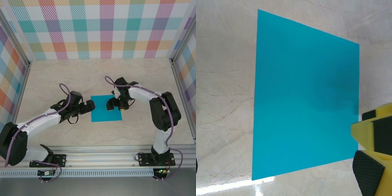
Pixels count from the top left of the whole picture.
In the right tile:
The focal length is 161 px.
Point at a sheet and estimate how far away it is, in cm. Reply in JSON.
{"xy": [306, 98], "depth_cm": 21.9}
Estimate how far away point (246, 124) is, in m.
0.177
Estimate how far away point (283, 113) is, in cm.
20.1
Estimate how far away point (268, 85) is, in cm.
19.1
